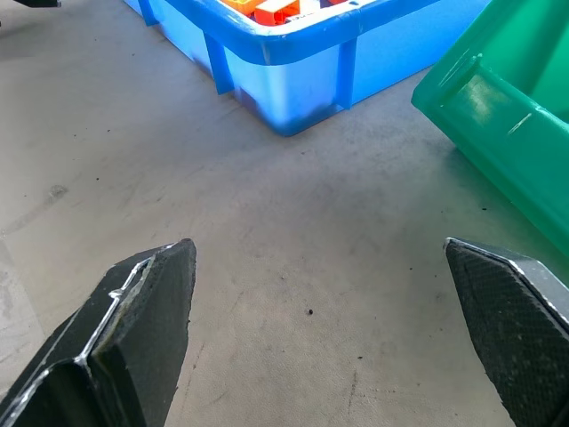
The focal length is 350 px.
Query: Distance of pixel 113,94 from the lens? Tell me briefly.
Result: The z-distance from the camera to pixel 113,94 is 26.7 cm.
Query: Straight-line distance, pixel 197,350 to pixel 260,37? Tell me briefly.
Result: The vector from pixel 197,350 to pixel 260,37 has a length of 14.8 cm.
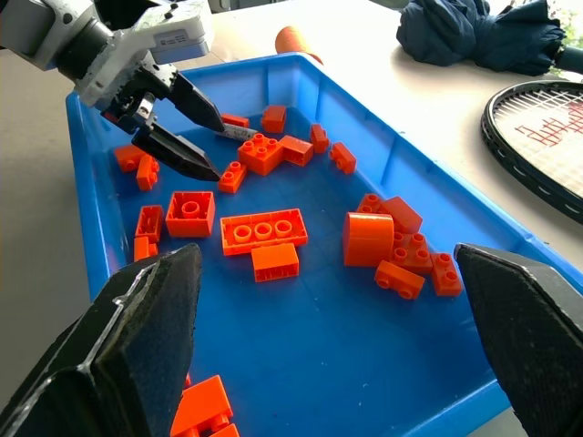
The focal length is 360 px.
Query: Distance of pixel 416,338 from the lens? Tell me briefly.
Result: The z-distance from the camera to pixel 416,338 is 21.9 cm.
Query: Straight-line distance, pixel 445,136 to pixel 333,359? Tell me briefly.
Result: The vector from pixel 445,136 to pixel 333,359 has a length of 29.2 cm.
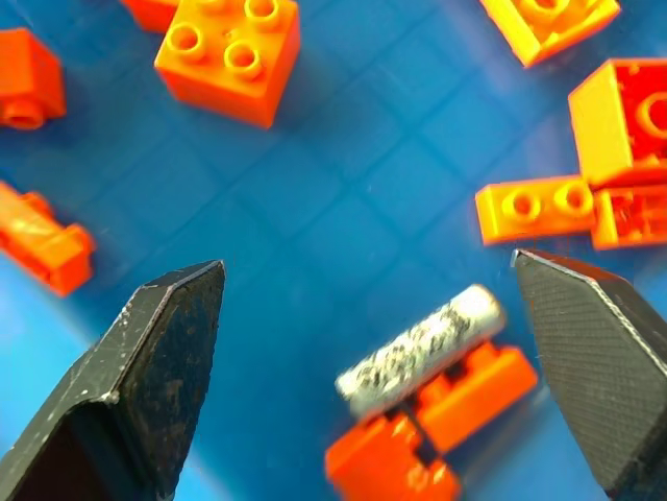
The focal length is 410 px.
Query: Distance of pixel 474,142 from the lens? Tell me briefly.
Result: The z-distance from the camera to pixel 474,142 is 12.9 cm.
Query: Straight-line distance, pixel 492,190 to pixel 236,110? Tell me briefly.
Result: The vector from pixel 492,190 to pixel 236,110 has a length of 7.9 cm.
